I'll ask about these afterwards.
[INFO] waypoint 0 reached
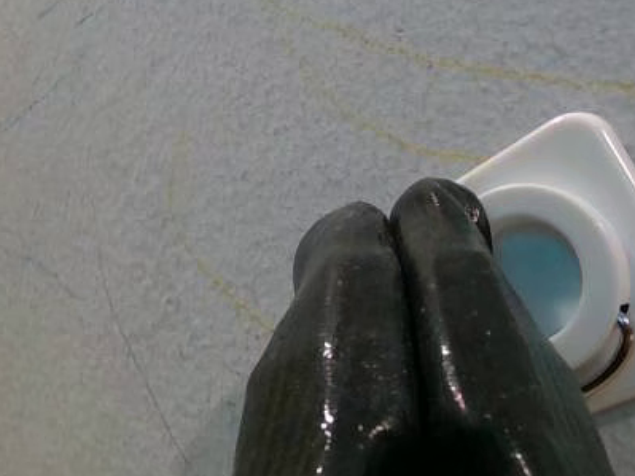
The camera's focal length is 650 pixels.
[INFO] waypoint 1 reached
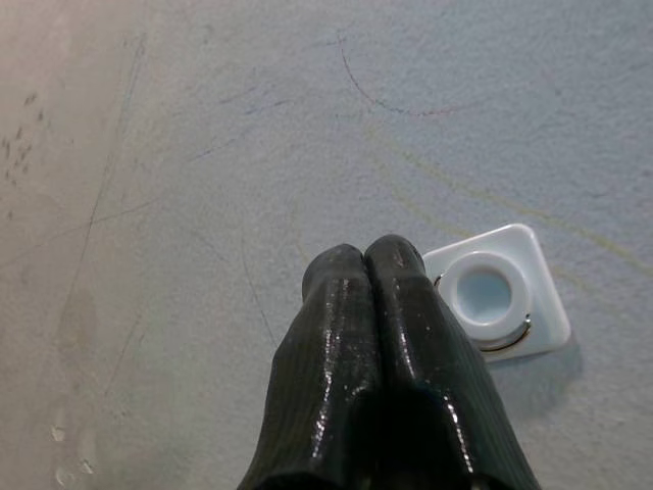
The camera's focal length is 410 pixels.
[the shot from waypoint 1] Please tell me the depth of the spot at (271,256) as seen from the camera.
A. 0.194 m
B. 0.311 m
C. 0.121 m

A

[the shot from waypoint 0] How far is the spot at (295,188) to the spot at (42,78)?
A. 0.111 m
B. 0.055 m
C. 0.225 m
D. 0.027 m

A

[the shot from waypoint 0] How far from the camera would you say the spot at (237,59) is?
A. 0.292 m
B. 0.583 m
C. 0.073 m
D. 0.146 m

D

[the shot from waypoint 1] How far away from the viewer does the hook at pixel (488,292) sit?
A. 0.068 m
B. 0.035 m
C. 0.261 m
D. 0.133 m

D

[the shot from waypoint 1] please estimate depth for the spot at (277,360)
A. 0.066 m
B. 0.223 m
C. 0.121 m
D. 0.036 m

A

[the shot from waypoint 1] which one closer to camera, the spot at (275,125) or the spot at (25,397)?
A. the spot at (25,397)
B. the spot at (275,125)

B

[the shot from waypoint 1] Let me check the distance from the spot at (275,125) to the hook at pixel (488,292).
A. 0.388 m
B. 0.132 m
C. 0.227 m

B

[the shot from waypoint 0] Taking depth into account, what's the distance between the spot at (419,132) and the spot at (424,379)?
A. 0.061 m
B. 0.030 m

A

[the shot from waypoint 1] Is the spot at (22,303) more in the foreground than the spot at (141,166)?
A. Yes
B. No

B

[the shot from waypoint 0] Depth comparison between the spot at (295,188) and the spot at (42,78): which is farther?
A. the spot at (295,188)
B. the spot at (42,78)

B

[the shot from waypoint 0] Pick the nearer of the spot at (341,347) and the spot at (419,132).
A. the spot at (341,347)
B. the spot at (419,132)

A

